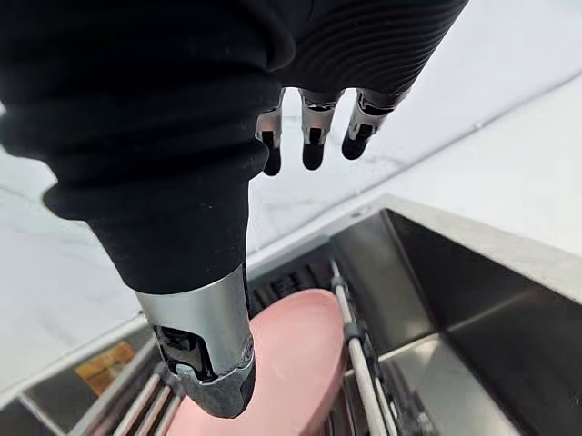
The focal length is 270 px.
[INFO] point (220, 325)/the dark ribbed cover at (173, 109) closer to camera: the dark ribbed cover at (173, 109)
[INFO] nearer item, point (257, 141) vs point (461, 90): point (257, 141)
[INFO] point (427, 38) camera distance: 7.5 centimeters
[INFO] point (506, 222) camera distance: 21.4 centimeters
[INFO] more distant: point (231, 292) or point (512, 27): point (512, 27)
